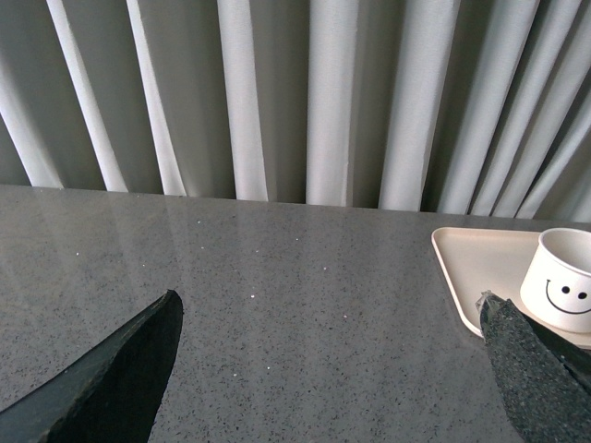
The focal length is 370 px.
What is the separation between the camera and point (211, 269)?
508 millimetres

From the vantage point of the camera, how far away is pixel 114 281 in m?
0.484

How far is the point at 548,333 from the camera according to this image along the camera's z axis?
0.264ft

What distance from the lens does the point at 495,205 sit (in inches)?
24.95

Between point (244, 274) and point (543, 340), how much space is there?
0.439 meters

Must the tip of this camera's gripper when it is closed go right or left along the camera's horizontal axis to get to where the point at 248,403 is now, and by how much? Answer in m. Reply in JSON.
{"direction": "left", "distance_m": 0.051}

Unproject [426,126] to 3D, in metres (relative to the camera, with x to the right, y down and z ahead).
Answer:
(0.199, -0.152, 0.555)

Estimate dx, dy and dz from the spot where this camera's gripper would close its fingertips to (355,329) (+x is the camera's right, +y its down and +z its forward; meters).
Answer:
(0.059, 0.094, 0.316)

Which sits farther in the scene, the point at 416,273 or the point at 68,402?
the point at 416,273

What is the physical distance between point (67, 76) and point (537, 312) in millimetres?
792

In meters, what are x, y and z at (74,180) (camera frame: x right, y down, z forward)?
(-0.445, -0.094, 0.738)

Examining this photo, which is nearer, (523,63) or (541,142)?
(523,63)

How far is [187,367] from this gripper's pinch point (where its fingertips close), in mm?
316

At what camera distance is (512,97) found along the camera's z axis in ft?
1.728

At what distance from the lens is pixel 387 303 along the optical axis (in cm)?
45.4

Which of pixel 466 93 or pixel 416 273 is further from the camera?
pixel 466 93

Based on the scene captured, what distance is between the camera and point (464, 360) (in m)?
0.381

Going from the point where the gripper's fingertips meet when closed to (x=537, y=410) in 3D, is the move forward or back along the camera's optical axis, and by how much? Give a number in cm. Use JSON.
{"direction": "back", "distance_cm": 2.4}

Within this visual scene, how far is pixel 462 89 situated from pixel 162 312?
0.594m

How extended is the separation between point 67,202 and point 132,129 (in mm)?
183

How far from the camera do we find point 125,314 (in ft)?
1.420

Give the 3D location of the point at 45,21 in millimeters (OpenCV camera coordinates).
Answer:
(-396, -326, 580)

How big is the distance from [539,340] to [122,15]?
0.663 metres

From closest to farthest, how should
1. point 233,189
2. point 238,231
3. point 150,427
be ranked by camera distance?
point 150,427, point 238,231, point 233,189

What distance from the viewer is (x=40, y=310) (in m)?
0.438

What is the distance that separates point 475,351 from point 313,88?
1.363 feet

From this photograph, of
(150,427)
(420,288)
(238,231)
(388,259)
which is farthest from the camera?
(238,231)
